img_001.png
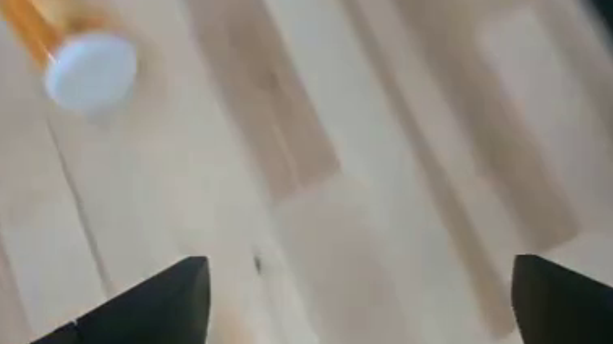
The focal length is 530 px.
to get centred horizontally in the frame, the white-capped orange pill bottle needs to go right.
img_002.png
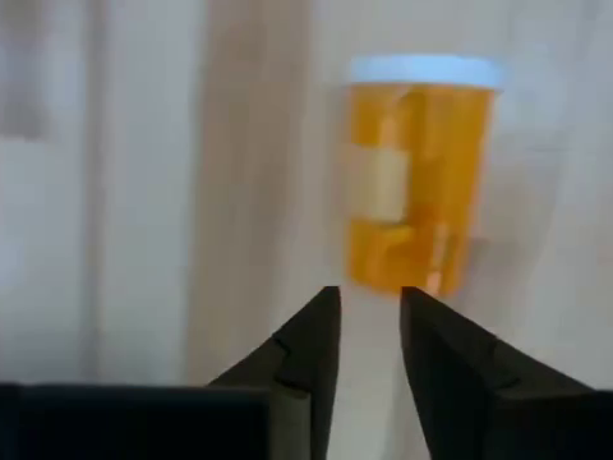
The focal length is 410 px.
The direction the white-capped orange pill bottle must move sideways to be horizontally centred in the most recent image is left.
